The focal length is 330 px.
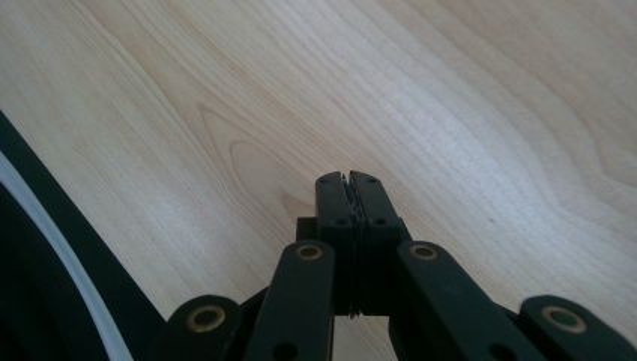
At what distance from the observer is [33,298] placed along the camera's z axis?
0.665 feet

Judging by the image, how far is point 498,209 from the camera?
0.162 metres

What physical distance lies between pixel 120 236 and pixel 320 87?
0.482ft

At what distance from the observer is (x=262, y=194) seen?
7.12 inches

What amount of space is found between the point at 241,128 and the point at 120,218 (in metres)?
0.092

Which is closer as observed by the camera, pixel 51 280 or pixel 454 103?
pixel 454 103

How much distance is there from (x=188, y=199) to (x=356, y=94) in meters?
0.112

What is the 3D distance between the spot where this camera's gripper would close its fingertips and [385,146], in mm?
69

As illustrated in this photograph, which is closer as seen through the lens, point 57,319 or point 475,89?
point 475,89

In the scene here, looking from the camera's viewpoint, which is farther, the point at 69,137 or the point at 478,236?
the point at 69,137

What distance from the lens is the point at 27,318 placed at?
7.98 inches

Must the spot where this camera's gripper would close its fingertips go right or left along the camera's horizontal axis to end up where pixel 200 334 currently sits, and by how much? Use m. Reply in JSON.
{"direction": "left", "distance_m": 0.027}

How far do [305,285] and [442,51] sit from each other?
154 mm

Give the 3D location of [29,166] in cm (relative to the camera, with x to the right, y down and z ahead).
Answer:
(-18.5, -0.9, 20.7)

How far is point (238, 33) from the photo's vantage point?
0.188 m

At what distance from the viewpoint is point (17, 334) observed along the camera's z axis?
8.01 inches

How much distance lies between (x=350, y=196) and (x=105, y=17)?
0.206 metres

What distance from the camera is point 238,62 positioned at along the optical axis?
0.187m

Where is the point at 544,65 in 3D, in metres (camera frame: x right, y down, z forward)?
(0.113, -0.057, 0.161)

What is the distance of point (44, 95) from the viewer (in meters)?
0.208

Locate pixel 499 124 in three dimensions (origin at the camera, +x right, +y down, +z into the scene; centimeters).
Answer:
(9.1, -2.8, 16.3)

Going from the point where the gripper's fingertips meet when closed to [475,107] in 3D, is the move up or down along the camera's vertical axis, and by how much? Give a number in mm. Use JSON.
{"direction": "up", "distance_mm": 43}

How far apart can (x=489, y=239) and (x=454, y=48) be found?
9.9cm

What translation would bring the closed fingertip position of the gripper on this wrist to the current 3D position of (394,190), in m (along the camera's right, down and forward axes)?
(0.031, -0.001, 0.058)

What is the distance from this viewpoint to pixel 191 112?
0.190m
